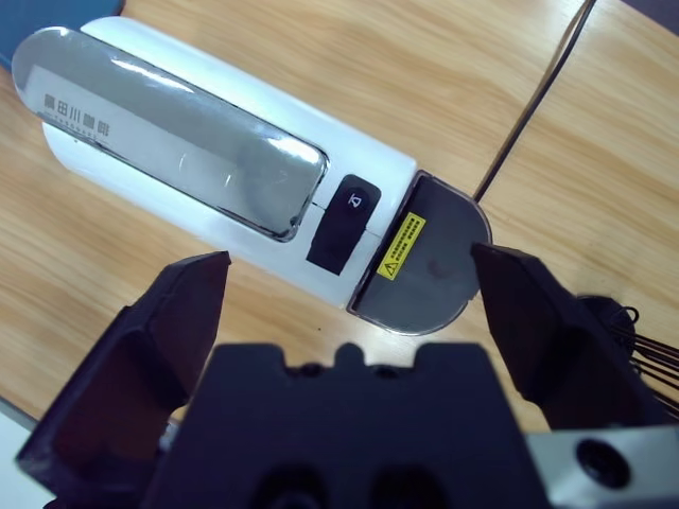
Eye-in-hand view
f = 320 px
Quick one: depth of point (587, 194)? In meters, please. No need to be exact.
The depth is 0.36 m.
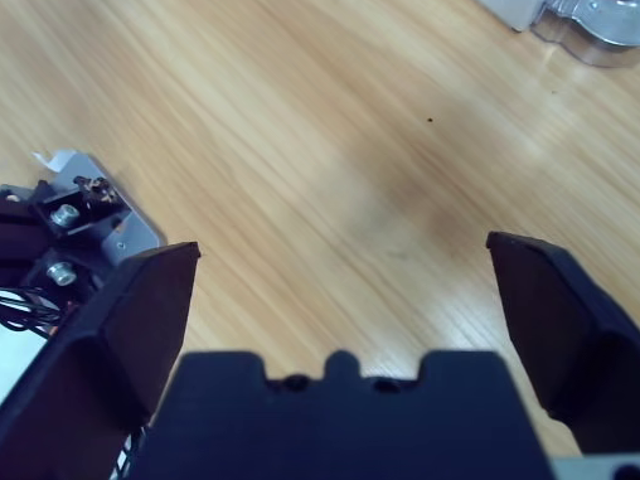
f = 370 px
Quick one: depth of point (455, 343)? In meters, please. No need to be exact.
The depth is 0.23 m.
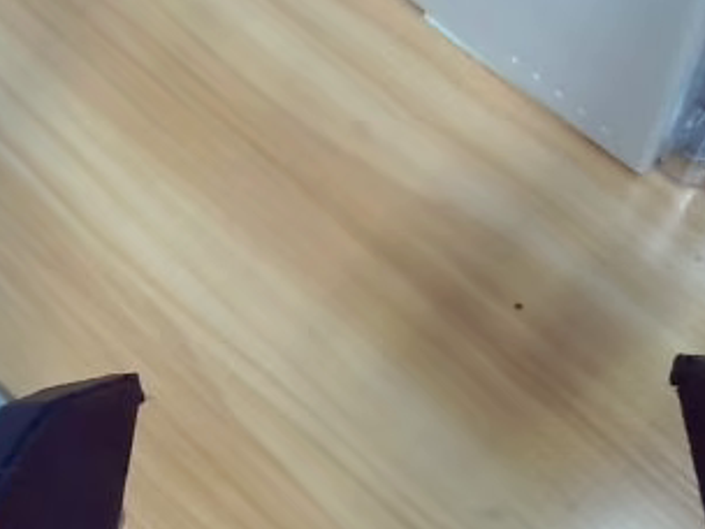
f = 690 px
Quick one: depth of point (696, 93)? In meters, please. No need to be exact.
The depth is 0.24 m.
